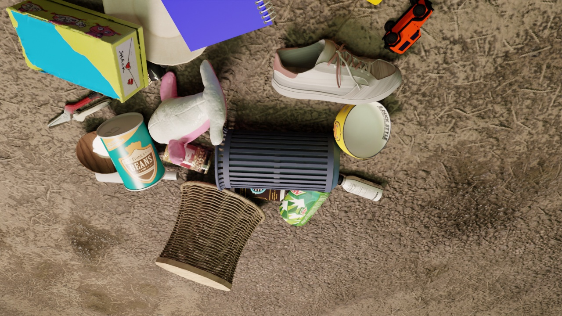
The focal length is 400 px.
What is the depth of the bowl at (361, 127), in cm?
80.9
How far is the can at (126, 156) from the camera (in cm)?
89.1
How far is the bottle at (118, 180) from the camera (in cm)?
99.5
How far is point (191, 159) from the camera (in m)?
0.905
